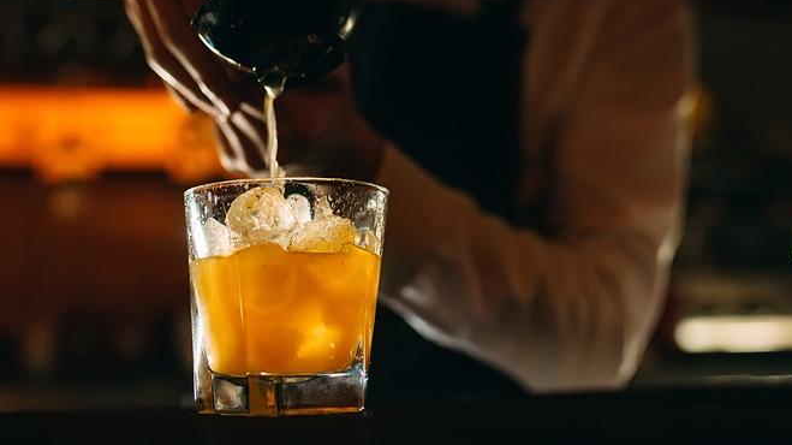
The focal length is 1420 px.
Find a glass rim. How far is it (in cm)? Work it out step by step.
Pixel: (286, 181)
Edge pixels: (185, 190), (382, 185)
Apparent span = √((382 - 185)² + (190 - 185)²) = 197 px
Physical span ≈ 8.9 cm
Depth = focal length × physical span / apparent span = 1420 × 8.9 / 197 = 64.2 cm
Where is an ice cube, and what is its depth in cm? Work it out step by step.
Pixel: (261, 215)
Edge pixels: (227, 218), (293, 214)
Apparent span = √((293 - 227)² + (218 - 214)²) = 66 px
Physical span ≈ 3.0 cm
Depth = focal length × physical span / apparent span = 1420 × 3.0 / 66 = 64.5 cm
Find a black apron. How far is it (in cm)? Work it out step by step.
Pixel: (450, 141)
Edge pixels: (432, 397), (450, 15)
Apparent span = √((450 - 432)² + (397 - 15)²) = 382 px
Physical span ≈ 31.2 cm
Depth = focal length × physical span / apparent span = 1420 × 31.2 / 382 = 116.0 cm
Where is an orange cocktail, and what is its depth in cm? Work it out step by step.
Pixel: (284, 294)
Edge pixels: (269, 414), (296, 178)
Apparent span = √((296 - 269)² + (414 - 178)²) = 238 px
Physical span ≈ 10.6 cm
Depth = focal length × physical span / apparent span = 1420 × 10.6 / 238 = 63.2 cm
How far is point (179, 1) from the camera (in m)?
0.70
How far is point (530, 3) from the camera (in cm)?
121.1
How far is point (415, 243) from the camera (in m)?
0.89
